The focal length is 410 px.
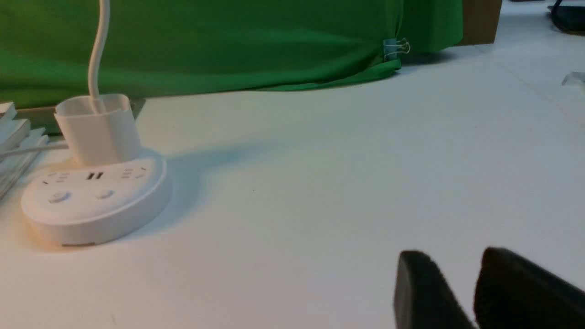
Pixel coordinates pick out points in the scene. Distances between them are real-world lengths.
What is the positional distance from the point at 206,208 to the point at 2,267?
0.176m

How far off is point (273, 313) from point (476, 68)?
1.845 ft

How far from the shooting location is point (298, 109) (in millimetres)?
584

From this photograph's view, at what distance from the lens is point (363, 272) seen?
1.064ft

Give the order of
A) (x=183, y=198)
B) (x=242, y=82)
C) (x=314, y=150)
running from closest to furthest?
(x=183, y=198) → (x=314, y=150) → (x=242, y=82)

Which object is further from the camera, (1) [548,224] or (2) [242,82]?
(2) [242,82]

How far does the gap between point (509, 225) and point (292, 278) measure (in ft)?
0.642

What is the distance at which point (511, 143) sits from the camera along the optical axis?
477mm

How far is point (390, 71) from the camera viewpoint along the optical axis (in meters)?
0.658

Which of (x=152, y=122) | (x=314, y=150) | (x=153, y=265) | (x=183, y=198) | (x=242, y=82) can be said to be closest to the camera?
(x=153, y=265)

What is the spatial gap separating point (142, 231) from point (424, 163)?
11.68 inches

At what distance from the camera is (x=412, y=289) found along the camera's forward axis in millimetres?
97

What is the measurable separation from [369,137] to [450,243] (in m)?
0.191

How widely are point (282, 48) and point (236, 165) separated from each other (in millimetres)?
242

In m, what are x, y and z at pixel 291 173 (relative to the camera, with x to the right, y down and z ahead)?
(-0.001, 0.005, 0.448)

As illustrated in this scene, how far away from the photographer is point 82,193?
38.0 centimetres

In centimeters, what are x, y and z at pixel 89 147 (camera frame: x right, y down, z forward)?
(-20.0, -2.1, 41.1)

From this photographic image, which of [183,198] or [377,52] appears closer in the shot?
[183,198]

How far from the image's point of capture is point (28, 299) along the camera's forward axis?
1.047 feet

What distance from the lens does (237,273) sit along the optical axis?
0.330 metres

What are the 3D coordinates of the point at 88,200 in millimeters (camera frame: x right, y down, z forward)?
(-182, 29, 372)

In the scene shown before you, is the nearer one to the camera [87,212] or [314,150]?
[87,212]

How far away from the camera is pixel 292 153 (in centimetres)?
48.3
